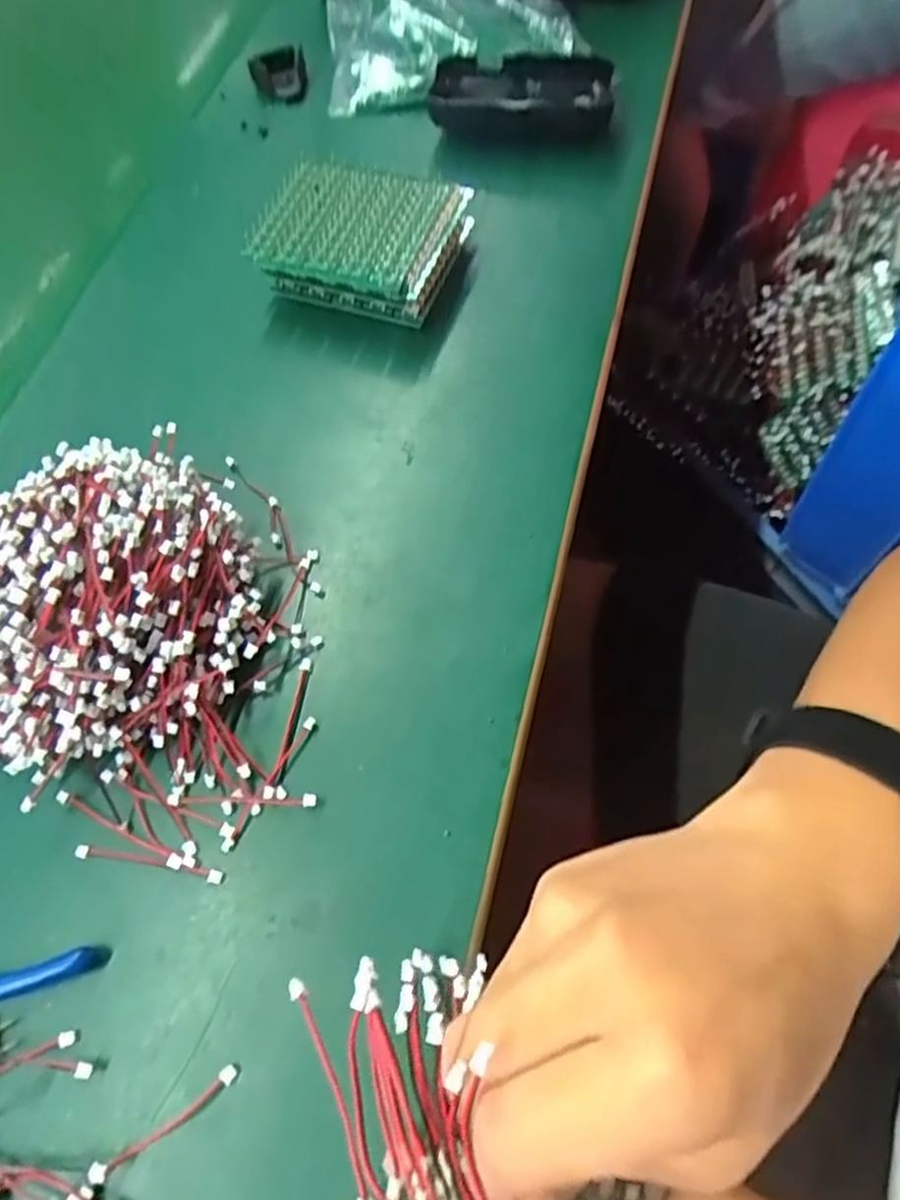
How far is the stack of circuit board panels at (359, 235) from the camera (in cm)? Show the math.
Endpoints: (260, 213), (456, 260)
Real span ≈ 10.8 cm
Span in the image = √((456 − 260)² + (260 − 213)²) = 202 px
Focal length ≈ 710 px
Depth = focal length × real span ÷ span in the image = 710 × 10.8 ÷ 202 = 38.0 cm
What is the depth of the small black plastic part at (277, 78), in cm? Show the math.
Endpoints: (249, 74), (307, 74)
Real span ≈ 3.9 cm
Span in the image = 307 − 249 = 58 px
Depth = focal length × real span ÷ span in the image = 710 × 3.9 ÷ 58 = 47.7 cm
